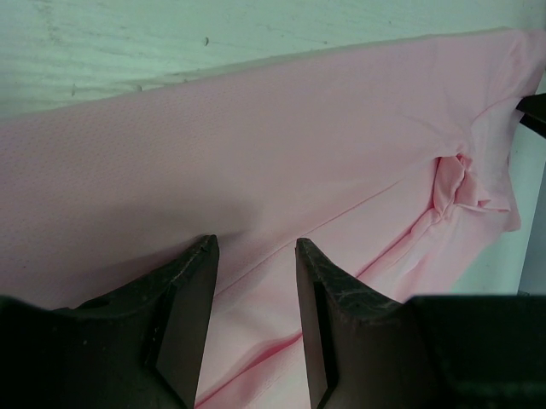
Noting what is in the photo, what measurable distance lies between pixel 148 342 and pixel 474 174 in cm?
37.1

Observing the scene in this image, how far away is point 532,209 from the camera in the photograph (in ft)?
1.944

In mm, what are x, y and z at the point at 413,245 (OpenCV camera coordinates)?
(128, 33, 291)

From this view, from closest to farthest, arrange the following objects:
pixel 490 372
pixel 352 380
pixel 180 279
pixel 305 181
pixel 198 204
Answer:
pixel 490 372 → pixel 352 380 → pixel 180 279 → pixel 198 204 → pixel 305 181

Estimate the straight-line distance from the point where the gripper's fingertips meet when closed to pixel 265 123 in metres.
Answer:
0.057

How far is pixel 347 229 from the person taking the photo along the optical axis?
0.226m

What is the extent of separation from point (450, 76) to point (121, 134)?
10.54 inches

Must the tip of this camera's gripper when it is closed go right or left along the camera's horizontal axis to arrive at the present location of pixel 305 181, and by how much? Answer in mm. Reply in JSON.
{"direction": "right", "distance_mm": 27}

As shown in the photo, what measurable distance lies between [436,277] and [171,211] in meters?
0.304

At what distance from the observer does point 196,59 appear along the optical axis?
133mm

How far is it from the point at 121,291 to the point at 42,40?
80 millimetres

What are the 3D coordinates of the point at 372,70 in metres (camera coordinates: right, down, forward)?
(0.065, -0.084, 0.203)

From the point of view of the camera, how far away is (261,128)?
0.157 metres

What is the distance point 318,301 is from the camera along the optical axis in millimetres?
92

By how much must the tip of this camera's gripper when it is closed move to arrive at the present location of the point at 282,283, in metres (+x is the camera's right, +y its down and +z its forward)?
(0.014, 0.026, 0.040)

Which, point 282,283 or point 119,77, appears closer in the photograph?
point 119,77

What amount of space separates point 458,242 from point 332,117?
0.845 feet

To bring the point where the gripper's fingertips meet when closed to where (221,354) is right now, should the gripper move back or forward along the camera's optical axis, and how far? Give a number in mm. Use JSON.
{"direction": "forward", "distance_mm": 23}

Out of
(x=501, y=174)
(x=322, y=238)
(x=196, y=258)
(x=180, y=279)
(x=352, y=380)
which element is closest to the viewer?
(x=352, y=380)

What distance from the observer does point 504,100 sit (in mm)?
365

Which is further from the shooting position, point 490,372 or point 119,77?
point 119,77

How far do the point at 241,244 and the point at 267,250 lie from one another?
0.062 feet

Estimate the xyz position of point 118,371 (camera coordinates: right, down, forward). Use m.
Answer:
(-0.027, 0.030, 0.061)

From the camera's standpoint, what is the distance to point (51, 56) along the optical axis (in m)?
0.103

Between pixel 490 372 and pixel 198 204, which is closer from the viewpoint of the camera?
pixel 490 372

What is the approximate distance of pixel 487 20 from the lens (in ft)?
1.003

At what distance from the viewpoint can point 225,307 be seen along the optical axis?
16.7 cm
